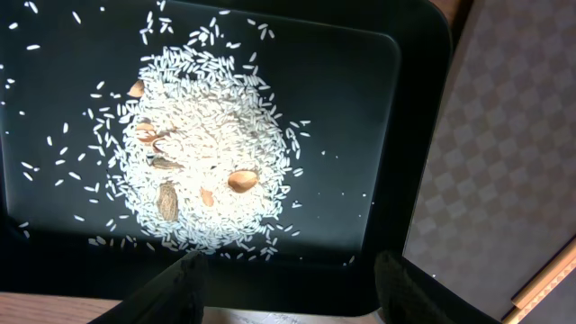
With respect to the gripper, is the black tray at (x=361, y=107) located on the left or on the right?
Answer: right
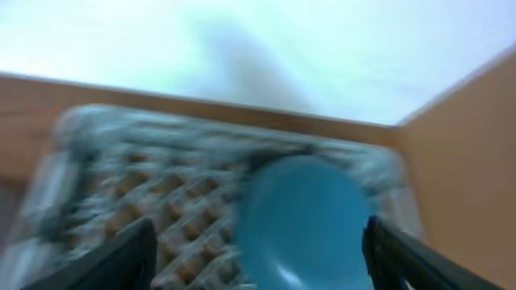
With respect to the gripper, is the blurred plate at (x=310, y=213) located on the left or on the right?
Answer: right
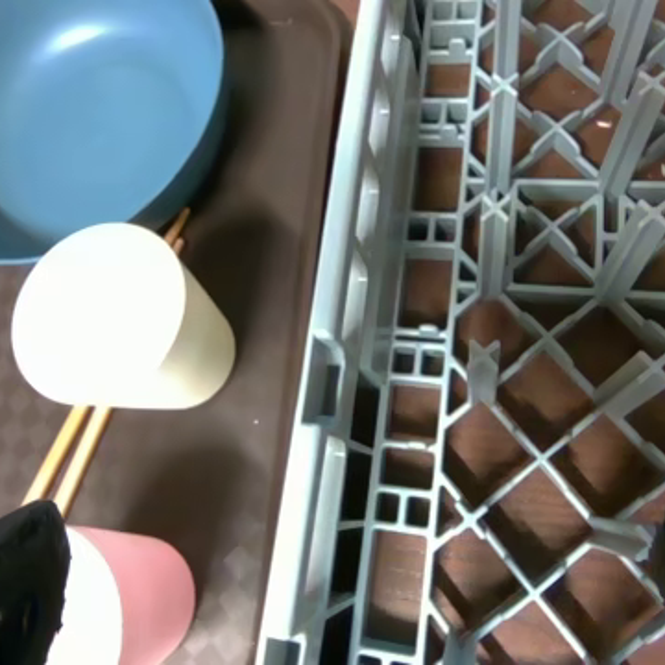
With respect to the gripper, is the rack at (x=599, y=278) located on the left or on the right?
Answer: right
